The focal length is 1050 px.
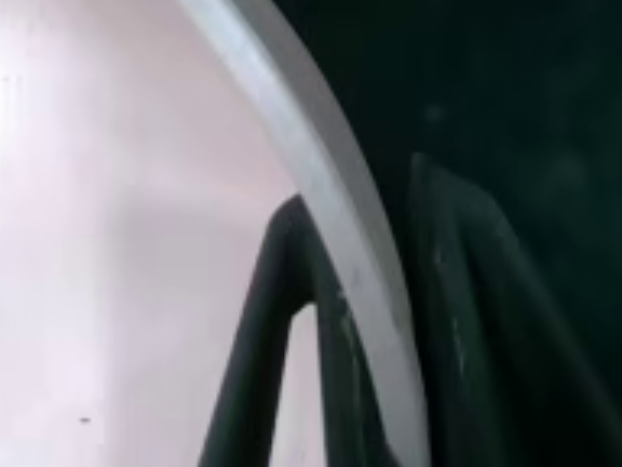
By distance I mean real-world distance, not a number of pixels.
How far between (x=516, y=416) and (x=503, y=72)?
0.169 meters

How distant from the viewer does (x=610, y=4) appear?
0.801ft

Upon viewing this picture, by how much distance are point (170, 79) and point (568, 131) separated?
13.8 centimetres

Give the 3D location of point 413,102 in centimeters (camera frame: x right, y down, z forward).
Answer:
(2.3, -3.0, 24.3)

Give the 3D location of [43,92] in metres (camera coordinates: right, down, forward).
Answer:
(-0.037, -0.019, 0.143)

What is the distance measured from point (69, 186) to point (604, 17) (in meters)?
0.148

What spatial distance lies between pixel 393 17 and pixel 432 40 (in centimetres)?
1.0

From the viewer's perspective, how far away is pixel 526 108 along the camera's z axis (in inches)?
9.65

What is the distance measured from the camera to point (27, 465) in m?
0.158

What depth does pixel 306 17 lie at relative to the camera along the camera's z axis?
238 mm

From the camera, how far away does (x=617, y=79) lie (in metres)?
0.246

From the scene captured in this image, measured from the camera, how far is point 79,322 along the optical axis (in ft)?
0.499

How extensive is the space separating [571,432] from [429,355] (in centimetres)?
1.4

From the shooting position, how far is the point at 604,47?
245 mm

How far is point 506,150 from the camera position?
246 millimetres

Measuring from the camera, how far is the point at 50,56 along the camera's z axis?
0.459 feet

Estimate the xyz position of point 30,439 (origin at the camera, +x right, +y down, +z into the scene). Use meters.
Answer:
(-0.043, 0.031, 0.158)
